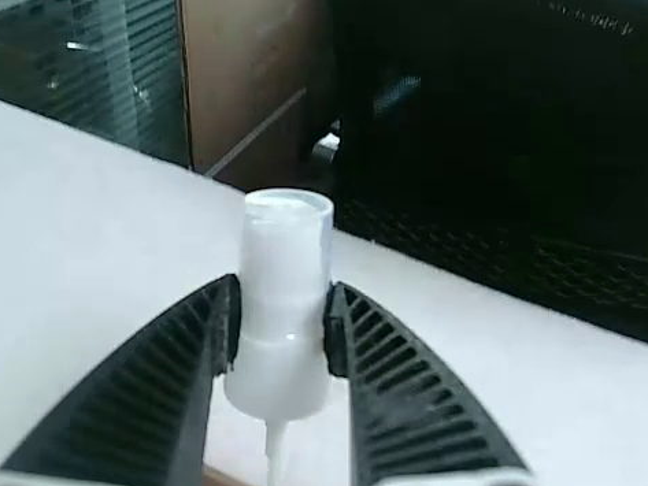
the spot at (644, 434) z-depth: 36.4 cm.
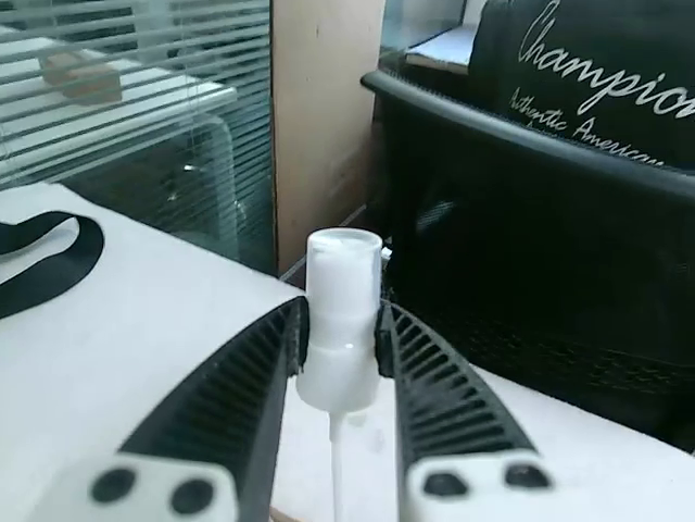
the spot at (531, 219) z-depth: 50.3 cm.
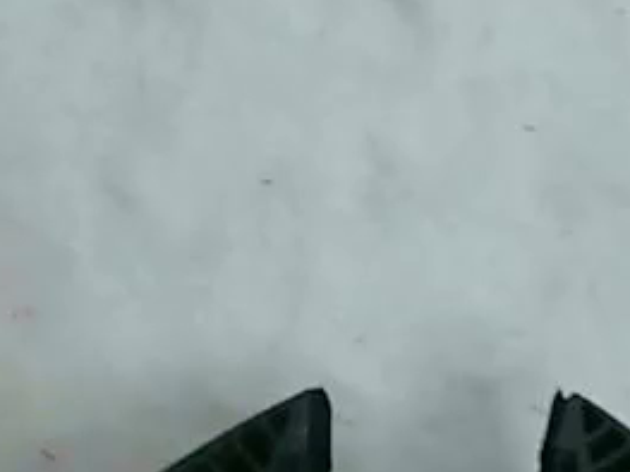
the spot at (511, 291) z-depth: 18.6 cm.
